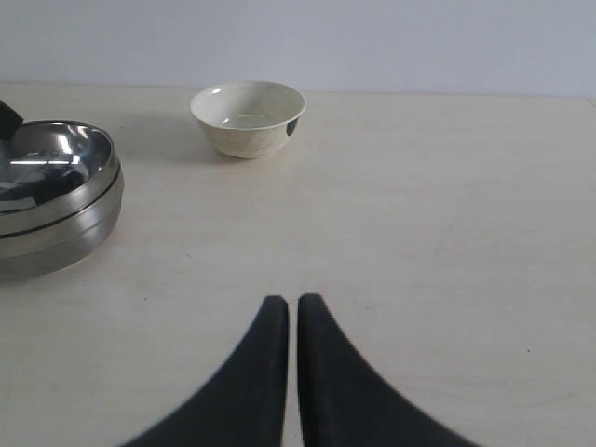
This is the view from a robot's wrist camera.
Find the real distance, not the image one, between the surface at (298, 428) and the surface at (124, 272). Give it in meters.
I'd say 0.182 m.
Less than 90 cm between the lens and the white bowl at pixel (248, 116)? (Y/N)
Y.
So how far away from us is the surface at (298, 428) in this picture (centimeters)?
Estimated at 26.2 cm.
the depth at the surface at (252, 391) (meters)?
Estimated at 0.073 m.
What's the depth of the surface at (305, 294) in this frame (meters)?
The camera is 0.333 m from the surface at (305, 294).
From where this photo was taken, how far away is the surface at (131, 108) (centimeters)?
Somewhere near 61.3 cm.
